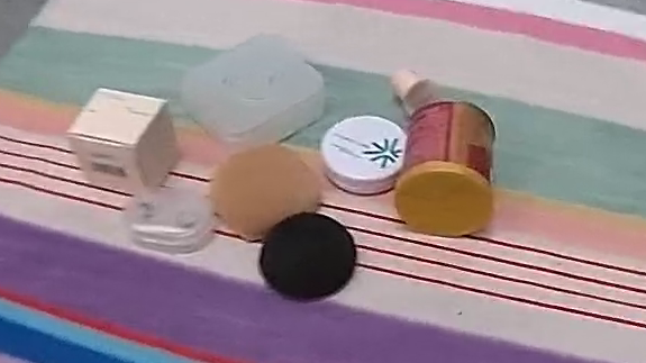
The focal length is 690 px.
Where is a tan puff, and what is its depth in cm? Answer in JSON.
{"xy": [267, 190], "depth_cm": 41.6}
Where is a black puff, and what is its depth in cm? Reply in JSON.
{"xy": [309, 254], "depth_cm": 39.0}
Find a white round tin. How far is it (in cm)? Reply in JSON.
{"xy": [363, 153], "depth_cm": 43.2}
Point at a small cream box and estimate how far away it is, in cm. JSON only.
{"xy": [124, 134], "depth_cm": 39.0}
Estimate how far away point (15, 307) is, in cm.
37.2
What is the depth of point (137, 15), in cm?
54.6
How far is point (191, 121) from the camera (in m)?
0.468
